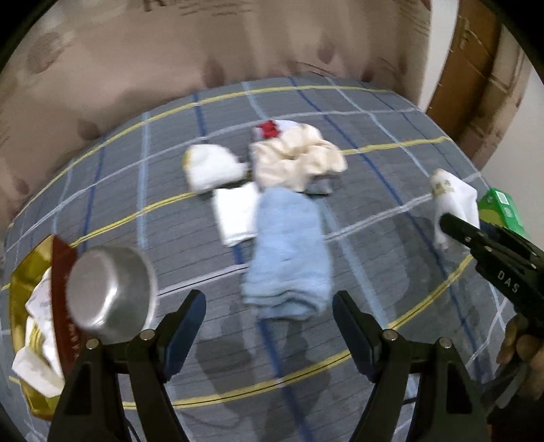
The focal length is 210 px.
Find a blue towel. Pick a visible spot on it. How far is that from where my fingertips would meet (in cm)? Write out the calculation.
Where the fingertips would meet: pixel (268, 288), depth ≈ 13.1 cm
Blue towel: pixel (288, 278), depth ≈ 15.2 cm
Ahead = object depth - fingertip depth = 15.2 - 13.1 = 2.1 cm
Right of the fingertips ≈ 1.5 cm
Down from the fingertips ≈ -0.2 cm
Straight-line distance = √(ahead² + right² + down²) = √(2.1² + 1.5² + (-0.2)²) = 2.6 cm
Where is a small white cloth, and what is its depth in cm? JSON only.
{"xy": [235, 206], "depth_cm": 20.6}
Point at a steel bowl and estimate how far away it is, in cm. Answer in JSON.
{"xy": [112, 290], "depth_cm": 14.2}
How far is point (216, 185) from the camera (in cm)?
21.4
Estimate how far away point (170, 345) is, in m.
0.066
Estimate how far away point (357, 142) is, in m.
0.281
